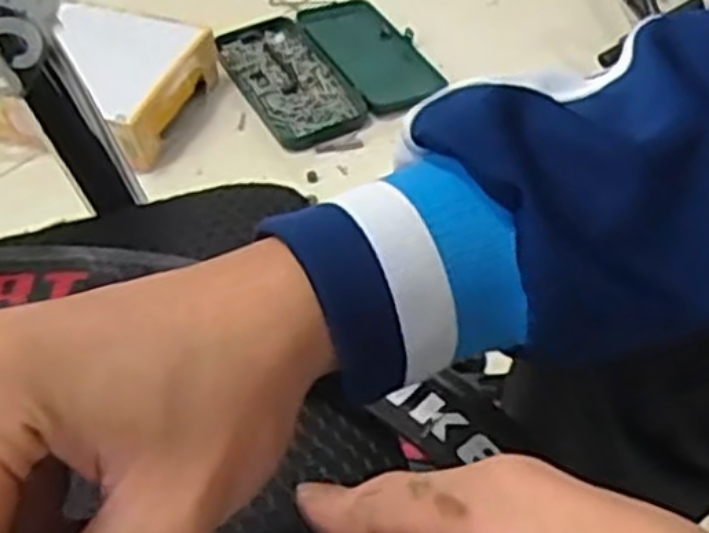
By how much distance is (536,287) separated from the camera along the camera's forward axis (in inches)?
10.08

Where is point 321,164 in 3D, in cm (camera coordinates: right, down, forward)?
(-4.0, -12.4, 113.9)

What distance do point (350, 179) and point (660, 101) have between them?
85.8 cm

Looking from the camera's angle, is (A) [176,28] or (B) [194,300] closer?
(B) [194,300]

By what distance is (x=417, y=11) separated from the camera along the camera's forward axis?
139.1 centimetres

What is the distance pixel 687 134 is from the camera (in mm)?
259

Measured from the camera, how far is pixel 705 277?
10.72 inches

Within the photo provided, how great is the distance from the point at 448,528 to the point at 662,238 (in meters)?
0.11

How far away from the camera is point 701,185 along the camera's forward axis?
0.26 meters

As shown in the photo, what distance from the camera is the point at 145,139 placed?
1.11 metres

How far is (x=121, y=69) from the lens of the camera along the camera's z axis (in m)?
1.25

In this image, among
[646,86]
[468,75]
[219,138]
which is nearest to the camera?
[646,86]

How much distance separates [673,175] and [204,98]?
3.279 feet

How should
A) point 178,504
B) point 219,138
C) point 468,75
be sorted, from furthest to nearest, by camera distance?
point 468,75, point 219,138, point 178,504

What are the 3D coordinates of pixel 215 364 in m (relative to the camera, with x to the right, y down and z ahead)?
(-0.034, 0.024, 0.230)

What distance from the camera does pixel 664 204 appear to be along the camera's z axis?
0.841 ft

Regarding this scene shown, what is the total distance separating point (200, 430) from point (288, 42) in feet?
3.65

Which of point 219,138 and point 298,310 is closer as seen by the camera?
point 298,310

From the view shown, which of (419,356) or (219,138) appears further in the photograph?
(219,138)

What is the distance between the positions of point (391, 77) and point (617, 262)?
1.01m

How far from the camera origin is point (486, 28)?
1.37 meters

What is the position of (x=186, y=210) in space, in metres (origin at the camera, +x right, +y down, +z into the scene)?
(-0.080, -0.027, 0.449)

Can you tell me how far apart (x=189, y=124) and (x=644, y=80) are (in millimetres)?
929
